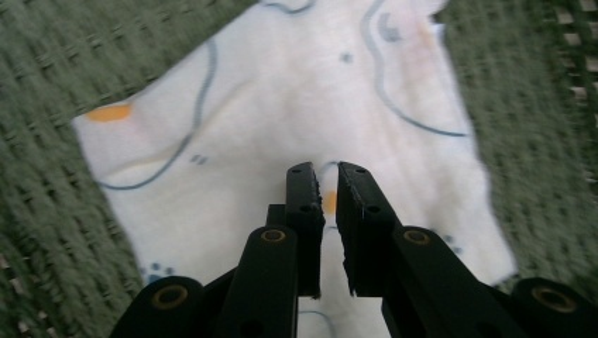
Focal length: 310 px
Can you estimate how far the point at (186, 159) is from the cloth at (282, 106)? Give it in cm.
4.4cm

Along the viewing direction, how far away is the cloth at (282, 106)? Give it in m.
0.119m

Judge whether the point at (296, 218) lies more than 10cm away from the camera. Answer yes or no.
no

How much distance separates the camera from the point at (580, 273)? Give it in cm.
15.5cm

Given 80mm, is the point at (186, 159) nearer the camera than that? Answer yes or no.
no

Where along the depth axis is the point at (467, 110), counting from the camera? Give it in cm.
14.3cm

